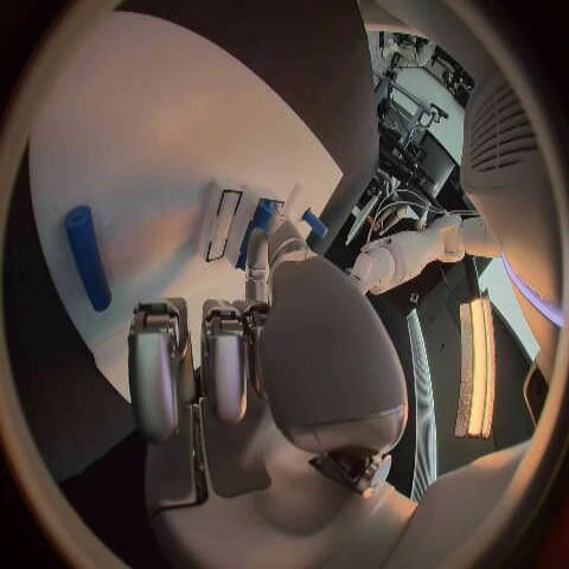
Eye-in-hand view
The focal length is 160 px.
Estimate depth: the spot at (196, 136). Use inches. About 2.8 inches from the camera.
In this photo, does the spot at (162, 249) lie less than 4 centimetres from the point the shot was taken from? no
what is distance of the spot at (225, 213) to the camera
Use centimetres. The depth is 11.4 centimetres.
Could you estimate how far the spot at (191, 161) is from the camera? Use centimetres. The camera is 7.9 centimetres from the spot at (191, 161).
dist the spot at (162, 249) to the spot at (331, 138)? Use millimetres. It comes to 217 millimetres.
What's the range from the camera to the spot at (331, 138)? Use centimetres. Roughly 17.4 centimetres.
